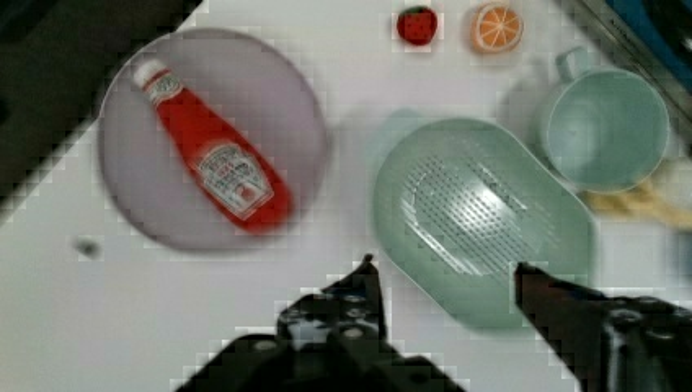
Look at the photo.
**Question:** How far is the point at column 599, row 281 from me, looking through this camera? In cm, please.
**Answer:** about 59.2 centimetres

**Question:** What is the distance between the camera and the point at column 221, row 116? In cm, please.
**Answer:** about 55.9 centimetres

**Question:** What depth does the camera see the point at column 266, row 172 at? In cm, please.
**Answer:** about 53.9 centimetres

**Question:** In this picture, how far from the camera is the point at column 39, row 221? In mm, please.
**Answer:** about 573 millimetres

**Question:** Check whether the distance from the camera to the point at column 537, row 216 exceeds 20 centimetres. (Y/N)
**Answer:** Y

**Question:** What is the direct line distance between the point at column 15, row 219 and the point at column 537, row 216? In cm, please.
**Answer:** about 58.5 centimetres

